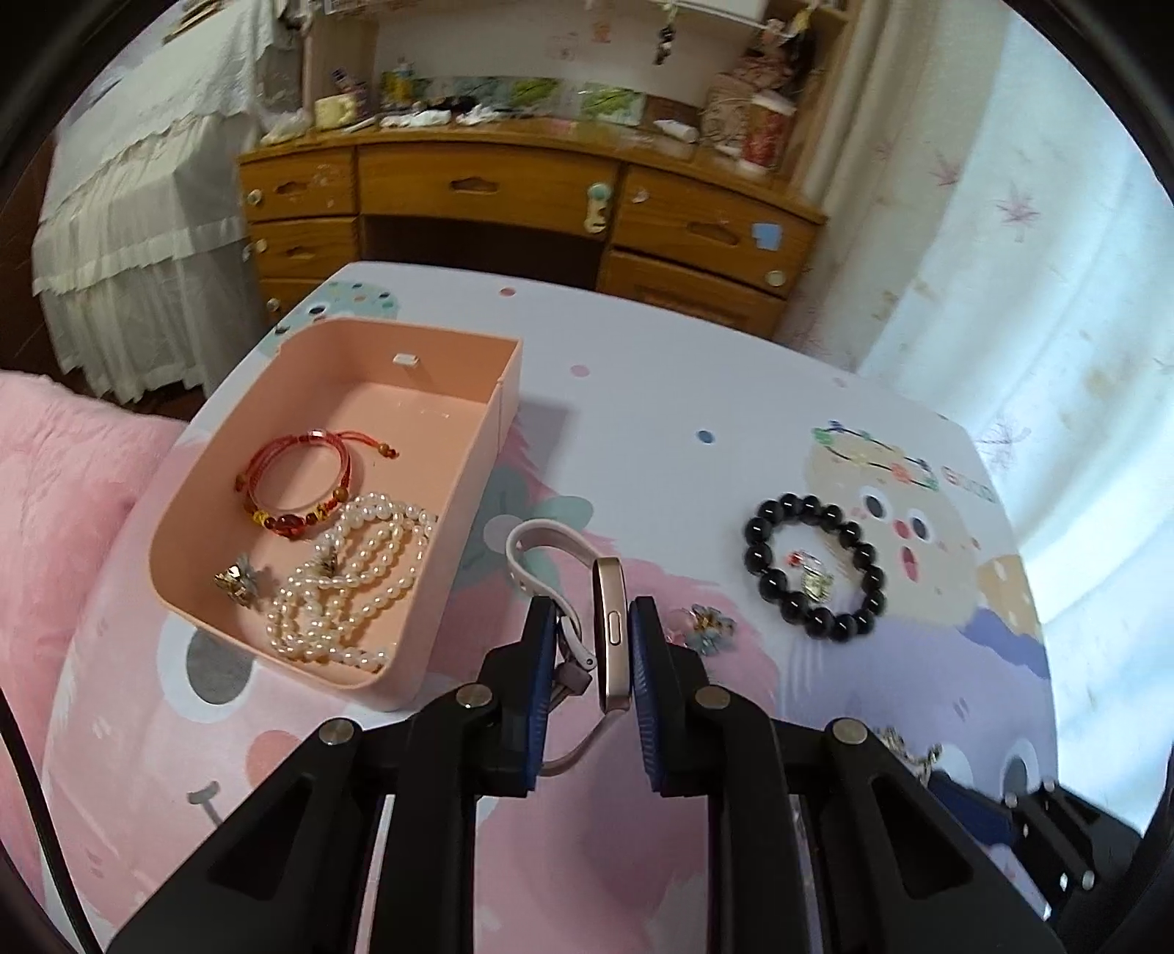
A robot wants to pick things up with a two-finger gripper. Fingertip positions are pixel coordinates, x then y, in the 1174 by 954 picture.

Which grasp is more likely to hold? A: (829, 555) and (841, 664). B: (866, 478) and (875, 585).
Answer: A

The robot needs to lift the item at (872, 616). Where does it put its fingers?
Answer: [[750, 492], [842, 601]]

